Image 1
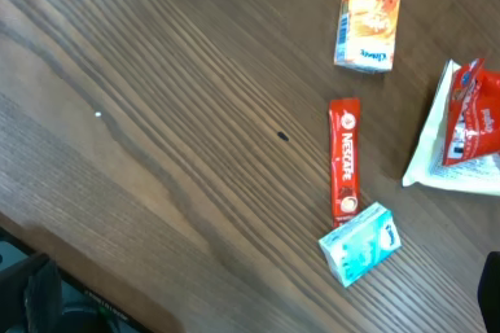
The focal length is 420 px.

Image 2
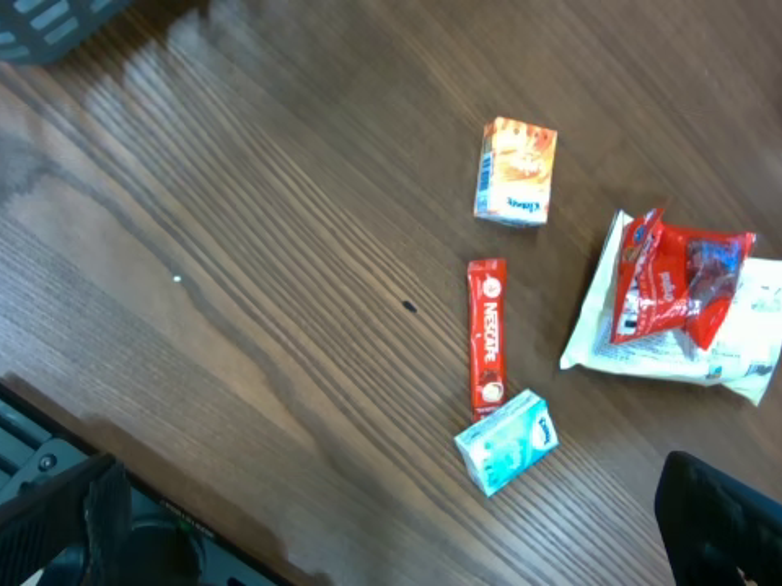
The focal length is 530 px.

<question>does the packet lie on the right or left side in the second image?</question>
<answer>right</answer>
